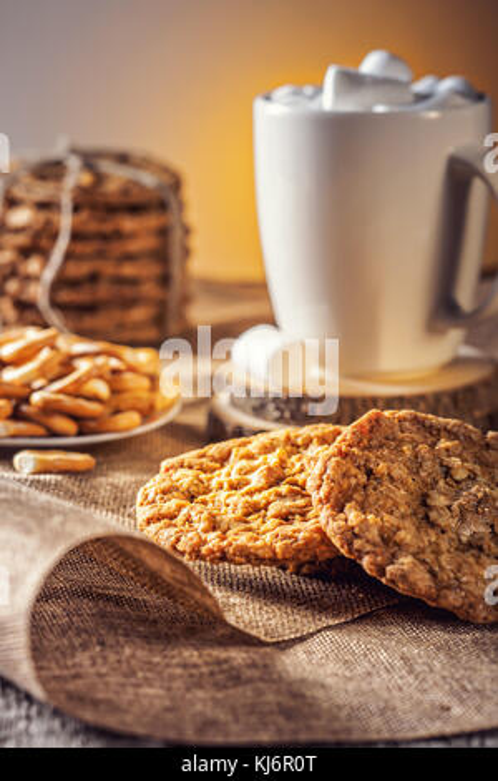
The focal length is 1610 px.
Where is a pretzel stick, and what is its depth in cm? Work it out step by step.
Position in the image: (52, 462)
Endpoints: (14, 462), (93, 462)
Size in pixels = 93 − 14 = 79 px
Real size ≈ 3.0 cm
Depth = focal length × real size / size in pixels = 1610 × 3.0 / 79 = 61.1 cm
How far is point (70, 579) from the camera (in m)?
0.519
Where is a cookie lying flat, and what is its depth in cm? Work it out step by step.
Position in the image: (243, 502)
Endpoints: (136, 507), (311, 501)
Size in pixels = √((311 − 136)² + (507 − 501)²) = 175 px
Real size ≈ 5.7 cm
Depth = focal length × real size / size in pixels = 1610 × 5.7 / 175 = 52.4 cm
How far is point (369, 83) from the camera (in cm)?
58.9
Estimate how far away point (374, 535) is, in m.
0.492
